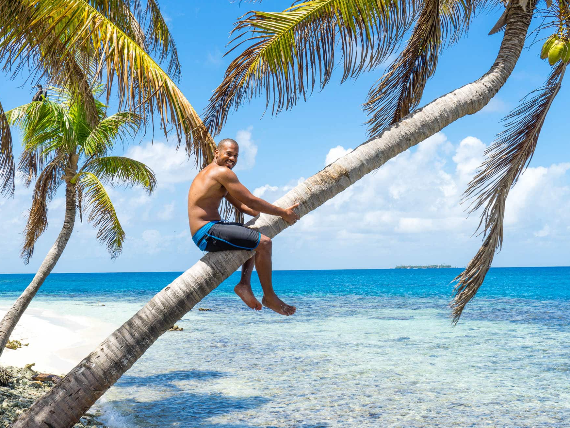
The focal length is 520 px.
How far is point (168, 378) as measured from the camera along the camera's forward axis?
12.5 m

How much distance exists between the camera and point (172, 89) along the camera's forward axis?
4231 millimetres

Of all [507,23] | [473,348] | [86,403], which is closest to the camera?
[86,403]

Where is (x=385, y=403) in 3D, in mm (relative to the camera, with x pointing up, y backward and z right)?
(-3667, -10152, 1927)

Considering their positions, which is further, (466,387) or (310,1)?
(466,387)

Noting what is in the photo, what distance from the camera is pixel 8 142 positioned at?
7.53 metres

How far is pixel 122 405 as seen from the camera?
980 centimetres

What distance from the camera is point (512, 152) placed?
543cm

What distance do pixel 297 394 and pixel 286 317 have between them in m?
17.7

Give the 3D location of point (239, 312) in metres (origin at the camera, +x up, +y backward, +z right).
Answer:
(-5.92, -31.28, -2.79)

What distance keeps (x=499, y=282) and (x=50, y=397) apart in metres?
71.8

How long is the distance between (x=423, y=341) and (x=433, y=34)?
49.2 ft

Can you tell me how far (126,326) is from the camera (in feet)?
11.5

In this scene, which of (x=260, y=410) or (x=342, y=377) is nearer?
(x=260, y=410)

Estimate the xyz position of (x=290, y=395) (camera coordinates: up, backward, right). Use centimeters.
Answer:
(-373, -1071, 11)

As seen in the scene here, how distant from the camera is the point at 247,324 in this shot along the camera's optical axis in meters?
24.2

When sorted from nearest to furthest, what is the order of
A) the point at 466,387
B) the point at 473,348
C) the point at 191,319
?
1. the point at 466,387
2. the point at 473,348
3. the point at 191,319

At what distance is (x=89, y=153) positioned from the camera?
10.6m

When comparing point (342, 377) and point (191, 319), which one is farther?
point (191, 319)

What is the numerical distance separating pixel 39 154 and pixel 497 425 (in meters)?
10.6

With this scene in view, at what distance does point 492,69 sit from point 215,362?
1168cm

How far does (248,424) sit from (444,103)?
21.3ft

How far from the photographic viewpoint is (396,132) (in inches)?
166
